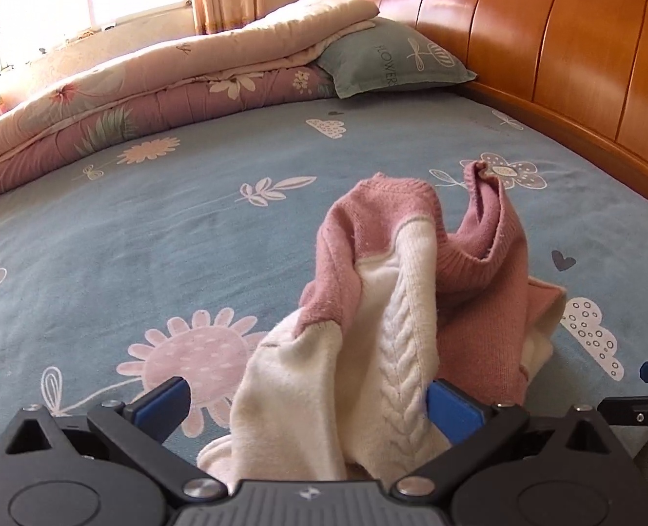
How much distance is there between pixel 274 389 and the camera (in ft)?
0.573

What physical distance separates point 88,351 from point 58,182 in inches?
23.15

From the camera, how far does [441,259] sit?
0.207m

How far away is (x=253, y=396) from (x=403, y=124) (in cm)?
72.1

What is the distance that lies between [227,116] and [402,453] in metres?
0.907

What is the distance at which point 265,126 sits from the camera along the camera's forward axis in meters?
0.773

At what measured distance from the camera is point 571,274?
37.8 centimetres

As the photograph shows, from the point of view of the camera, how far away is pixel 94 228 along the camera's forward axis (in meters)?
0.482

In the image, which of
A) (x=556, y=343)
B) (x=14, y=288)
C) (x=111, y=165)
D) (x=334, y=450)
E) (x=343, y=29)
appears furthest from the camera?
(x=343, y=29)

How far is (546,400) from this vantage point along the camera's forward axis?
259 mm

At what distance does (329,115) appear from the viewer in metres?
0.807

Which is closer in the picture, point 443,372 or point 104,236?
point 443,372

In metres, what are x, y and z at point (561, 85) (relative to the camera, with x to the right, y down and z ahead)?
(0.588, -0.455, 0.681)

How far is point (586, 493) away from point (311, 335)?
0.456 ft

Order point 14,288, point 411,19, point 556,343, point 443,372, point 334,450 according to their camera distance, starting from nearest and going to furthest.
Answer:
point 334,450
point 443,372
point 556,343
point 14,288
point 411,19

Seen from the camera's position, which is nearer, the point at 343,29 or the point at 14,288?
the point at 14,288

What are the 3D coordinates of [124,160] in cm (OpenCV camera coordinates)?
(-43.3, -23.4, 69.3)

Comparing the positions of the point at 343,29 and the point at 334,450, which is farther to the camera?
the point at 343,29

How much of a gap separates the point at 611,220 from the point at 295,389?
23.40 inches

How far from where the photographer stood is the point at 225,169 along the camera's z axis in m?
0.606

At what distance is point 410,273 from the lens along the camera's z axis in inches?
7.72

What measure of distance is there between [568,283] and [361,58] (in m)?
0.760

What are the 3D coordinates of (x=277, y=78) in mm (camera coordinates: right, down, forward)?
(-120, -504, 894)
